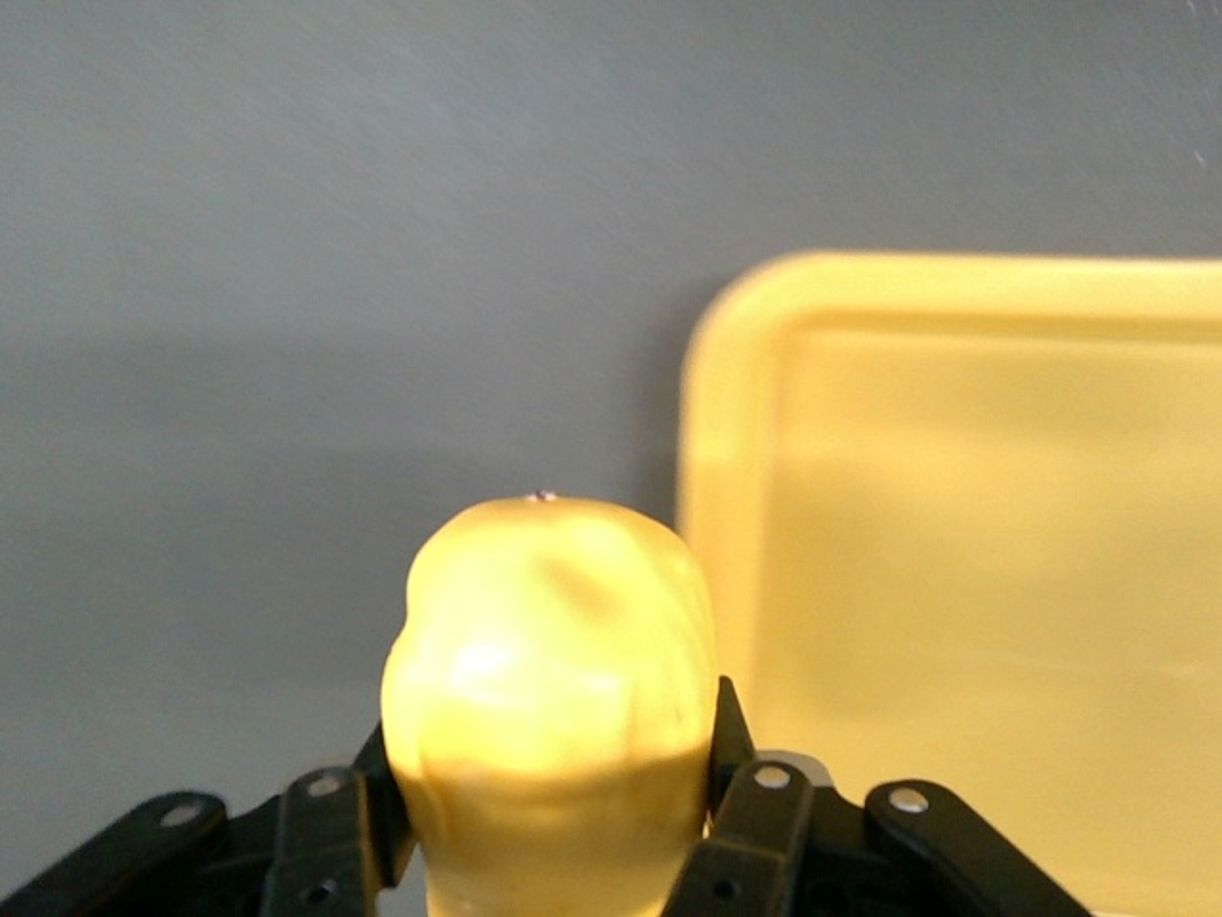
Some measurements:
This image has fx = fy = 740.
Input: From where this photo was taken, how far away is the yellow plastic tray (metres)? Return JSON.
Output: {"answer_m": 0.234}
